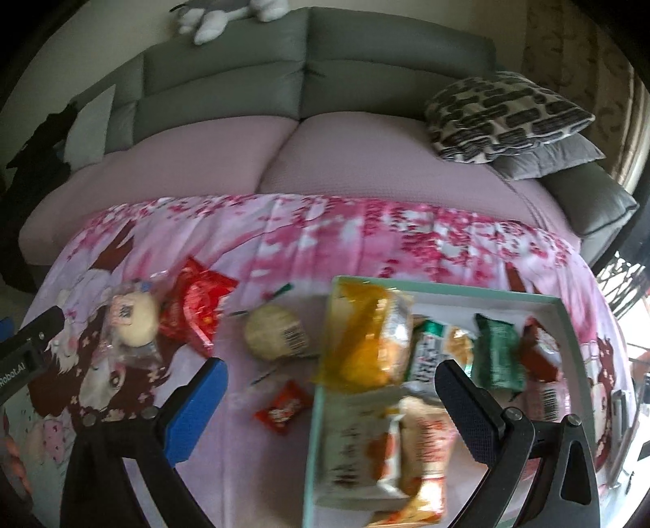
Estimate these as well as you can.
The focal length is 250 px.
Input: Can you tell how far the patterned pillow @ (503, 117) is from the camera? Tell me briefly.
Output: The patterned pillow @ (503, 117) appears at a camera distance of 33.2 centimeters.
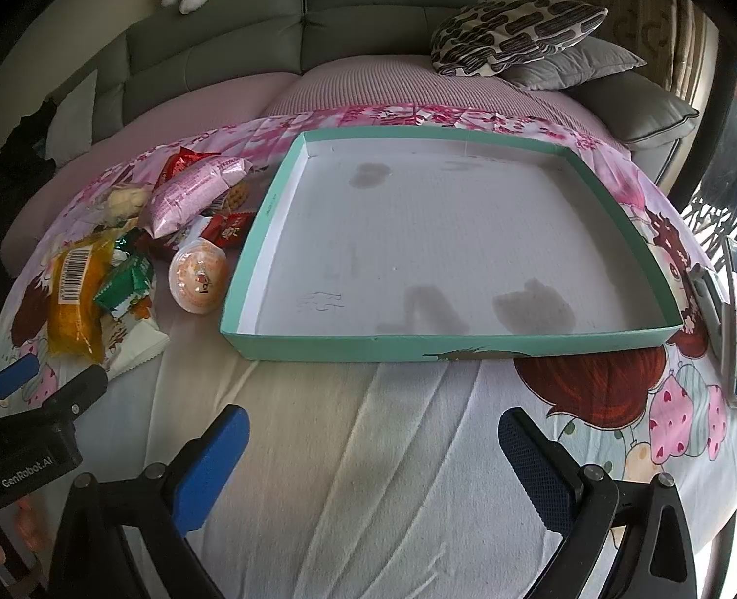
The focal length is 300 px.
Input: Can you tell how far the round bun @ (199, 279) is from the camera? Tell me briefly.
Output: The round bun @ (199, 279) appears at a camera distance of 17.2 centimeters.
